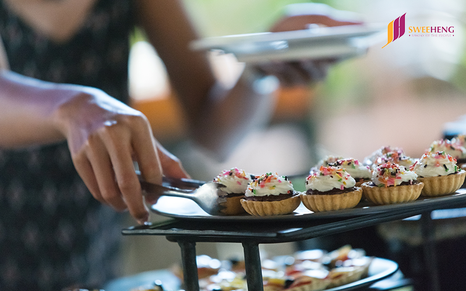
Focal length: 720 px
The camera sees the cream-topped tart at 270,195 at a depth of 0.72 meters.
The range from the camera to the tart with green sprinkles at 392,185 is 0.71 meters.
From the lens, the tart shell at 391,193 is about 0.69 meters away.
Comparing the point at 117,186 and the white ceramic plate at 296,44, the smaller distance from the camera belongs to the point at 117,186.
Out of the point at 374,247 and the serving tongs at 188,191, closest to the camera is the serving tongs at 188,191.
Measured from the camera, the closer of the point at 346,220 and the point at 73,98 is the point at 346,220.
